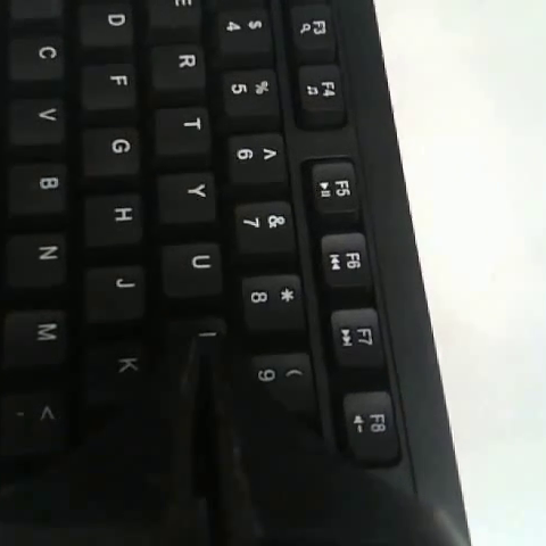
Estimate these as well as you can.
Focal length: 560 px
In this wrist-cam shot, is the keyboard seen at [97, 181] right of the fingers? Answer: nope
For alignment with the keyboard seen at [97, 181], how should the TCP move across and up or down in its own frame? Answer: 1.0 inches to the left / 1.6 inches up
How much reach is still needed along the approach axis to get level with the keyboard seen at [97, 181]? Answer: 1.6 inches
